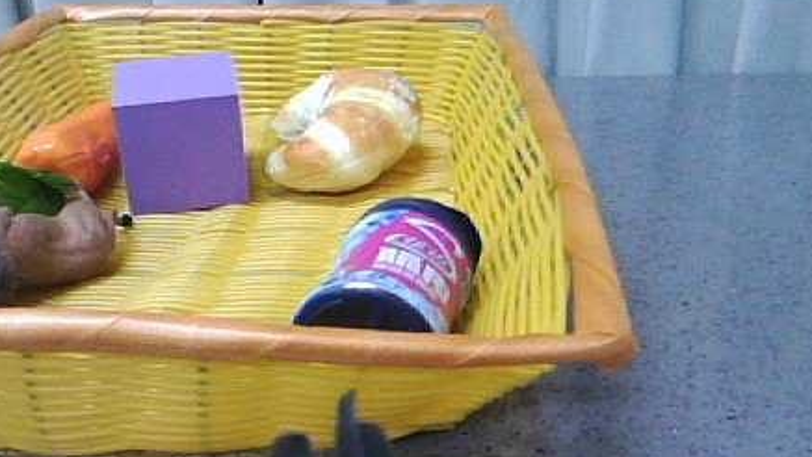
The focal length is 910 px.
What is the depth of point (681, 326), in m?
0.351
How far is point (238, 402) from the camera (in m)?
0.246
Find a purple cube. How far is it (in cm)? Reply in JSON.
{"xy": [177, 104], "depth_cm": 42.9}
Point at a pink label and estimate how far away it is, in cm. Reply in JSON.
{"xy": [413, 248], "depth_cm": 29.6}
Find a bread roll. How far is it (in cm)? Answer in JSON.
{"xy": [350, 123], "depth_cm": 45.0}
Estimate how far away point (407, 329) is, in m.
0.265
